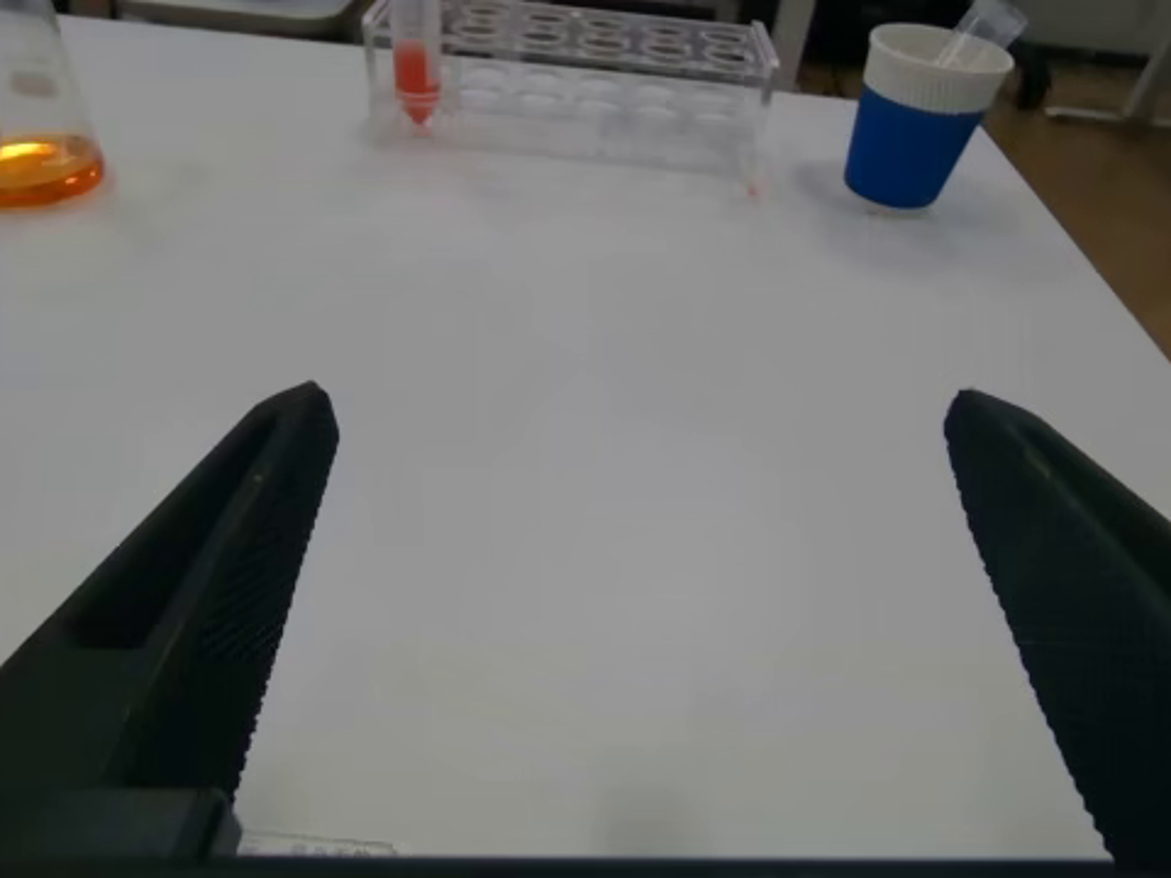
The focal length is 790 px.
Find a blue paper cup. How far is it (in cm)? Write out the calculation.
Position in the image: (925, 101)
Edge pixels: (860, 106), (972, 128)
Span in pixels = √((972 − 860)² + (128 − 106)²) = 114 px
True span ≈ 6.3 cm
Depth = focal length × true span / span in pixels = 790 × 6.3 / 114 = 43.7 cm
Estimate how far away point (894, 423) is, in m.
0.35
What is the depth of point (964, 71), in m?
0.42
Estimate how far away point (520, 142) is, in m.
0.51
